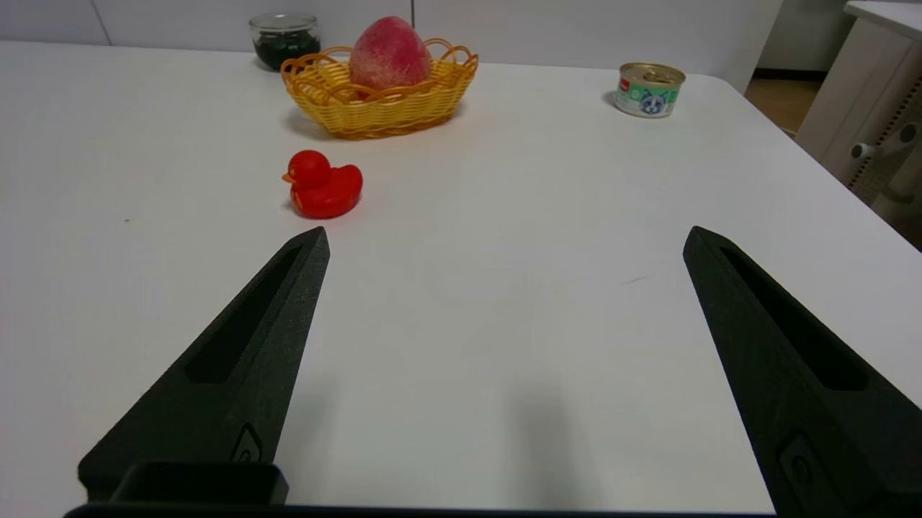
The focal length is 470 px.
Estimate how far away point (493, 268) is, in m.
0.291
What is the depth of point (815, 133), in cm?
144.7
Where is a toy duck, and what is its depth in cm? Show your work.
Position in the image: (325, 189)
Edge pixels: (285, 174), (357, 202)
Apparent size = √((357 - 285)² + (202 - 174)²) = 77 px
True size ≈ 5.0 cm
Distance = focal length · true size / apparent size = 470 · 5.0 / 77 = 30.5 cm
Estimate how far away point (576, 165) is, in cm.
39.7
